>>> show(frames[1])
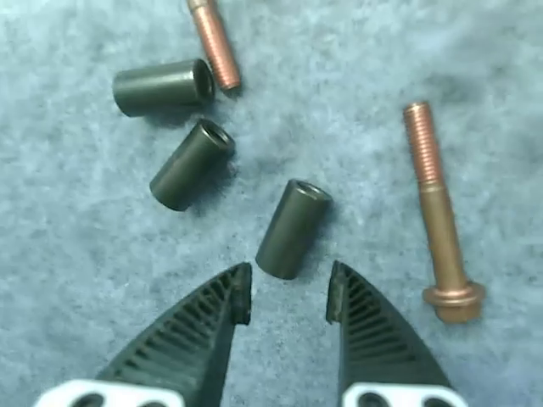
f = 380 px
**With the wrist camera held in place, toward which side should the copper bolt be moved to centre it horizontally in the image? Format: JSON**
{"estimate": "left"}

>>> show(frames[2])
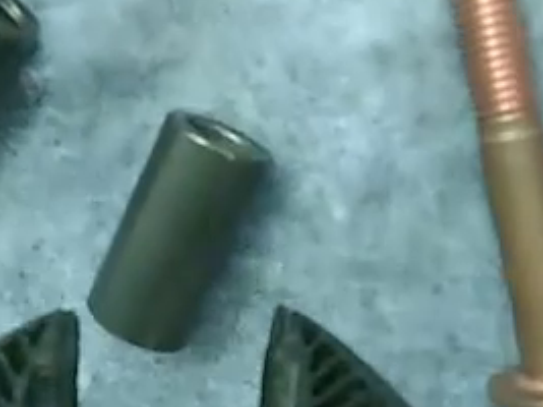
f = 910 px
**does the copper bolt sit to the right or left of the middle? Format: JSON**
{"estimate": "right"}

